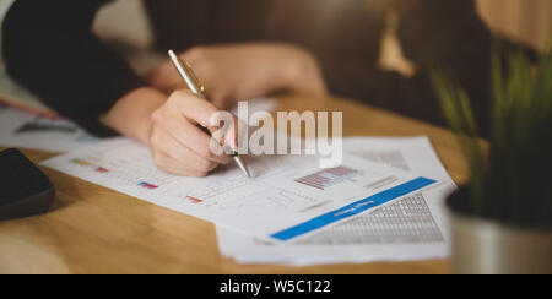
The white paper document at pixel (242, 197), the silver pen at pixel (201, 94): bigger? the white paper document
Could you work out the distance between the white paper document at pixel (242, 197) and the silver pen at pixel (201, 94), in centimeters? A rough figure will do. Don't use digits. eleven centimetres
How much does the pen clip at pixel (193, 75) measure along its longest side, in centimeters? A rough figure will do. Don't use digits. four centimetres
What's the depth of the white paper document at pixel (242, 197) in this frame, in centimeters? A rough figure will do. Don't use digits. sixty-five centimetres
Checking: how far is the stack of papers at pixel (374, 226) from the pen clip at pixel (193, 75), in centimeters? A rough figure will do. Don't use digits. twenty-three centimetres
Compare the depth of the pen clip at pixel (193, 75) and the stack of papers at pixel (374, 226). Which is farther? the pen clip
